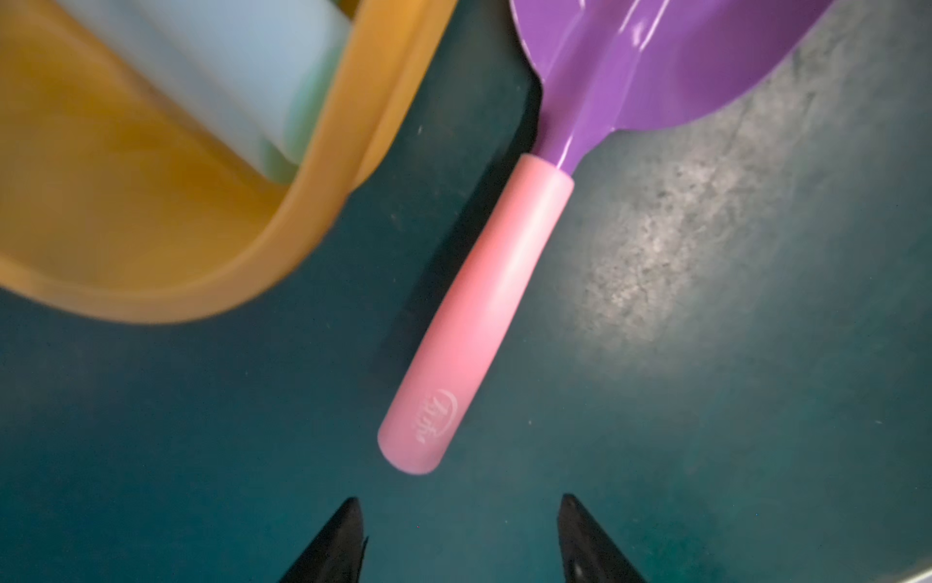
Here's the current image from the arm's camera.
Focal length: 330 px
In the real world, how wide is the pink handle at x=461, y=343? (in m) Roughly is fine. ~0.02 m
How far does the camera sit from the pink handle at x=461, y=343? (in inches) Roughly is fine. ~4 in
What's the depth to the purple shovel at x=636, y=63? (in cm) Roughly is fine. ~8 cm
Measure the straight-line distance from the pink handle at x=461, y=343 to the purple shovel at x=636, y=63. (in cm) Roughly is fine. ~8 cm
